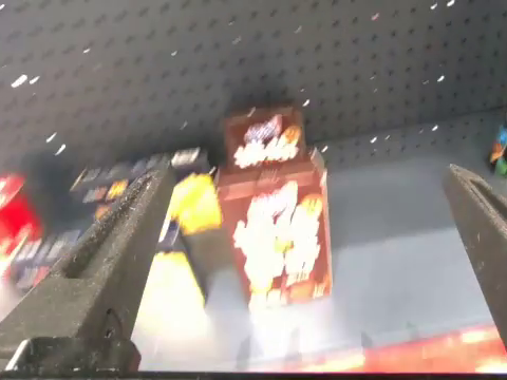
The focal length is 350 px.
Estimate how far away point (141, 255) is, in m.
0.084
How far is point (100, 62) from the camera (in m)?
0.406
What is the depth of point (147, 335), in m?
0.344
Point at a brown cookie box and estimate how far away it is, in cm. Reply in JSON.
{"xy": [294, 286], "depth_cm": 34.1}
